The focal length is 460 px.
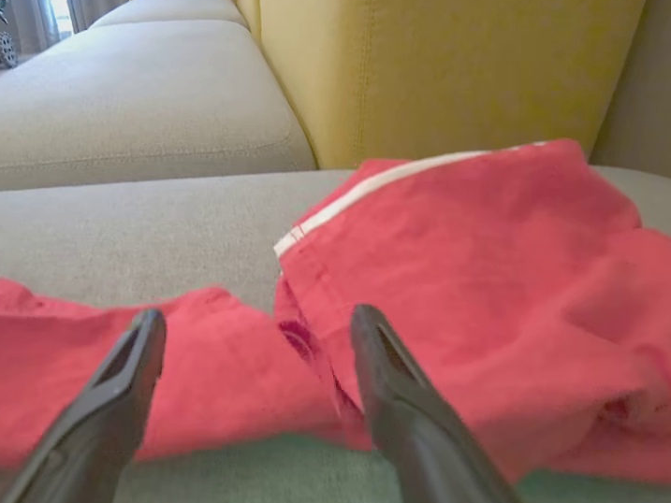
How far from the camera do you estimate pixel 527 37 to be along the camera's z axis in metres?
0.500

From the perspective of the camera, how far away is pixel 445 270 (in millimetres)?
189

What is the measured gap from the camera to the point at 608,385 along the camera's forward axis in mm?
126

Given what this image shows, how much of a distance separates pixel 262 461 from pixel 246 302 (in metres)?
0.083

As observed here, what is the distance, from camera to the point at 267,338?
0.153 metres

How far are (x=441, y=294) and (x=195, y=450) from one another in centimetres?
10.5

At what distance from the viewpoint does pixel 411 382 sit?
0.281 feet

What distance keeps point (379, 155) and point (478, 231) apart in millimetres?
346

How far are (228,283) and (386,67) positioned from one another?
0.349 meters

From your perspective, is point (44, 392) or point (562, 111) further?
point (562, 111)

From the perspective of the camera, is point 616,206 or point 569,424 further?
point 616,206

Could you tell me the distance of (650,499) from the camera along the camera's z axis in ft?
0.507

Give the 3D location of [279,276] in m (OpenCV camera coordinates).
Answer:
(-0.029, 0.013, 0.236)

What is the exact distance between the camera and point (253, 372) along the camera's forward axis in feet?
0.475

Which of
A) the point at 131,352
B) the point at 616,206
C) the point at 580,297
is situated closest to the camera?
the point at 131,352

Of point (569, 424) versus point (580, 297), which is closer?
point (569, 424)

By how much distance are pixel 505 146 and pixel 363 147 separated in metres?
0.156

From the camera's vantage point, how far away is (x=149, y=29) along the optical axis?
117.9cm

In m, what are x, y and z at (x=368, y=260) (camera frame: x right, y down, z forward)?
(0.013, 0.004, 0.199)

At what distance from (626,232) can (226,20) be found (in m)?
1.541

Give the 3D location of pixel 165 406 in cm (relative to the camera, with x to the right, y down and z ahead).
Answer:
(-5.3, 4.9, 13.5)

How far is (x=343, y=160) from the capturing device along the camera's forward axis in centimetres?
56.6

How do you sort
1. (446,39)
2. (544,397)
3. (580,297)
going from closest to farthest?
(544,397)
(580,297)
(446,39)
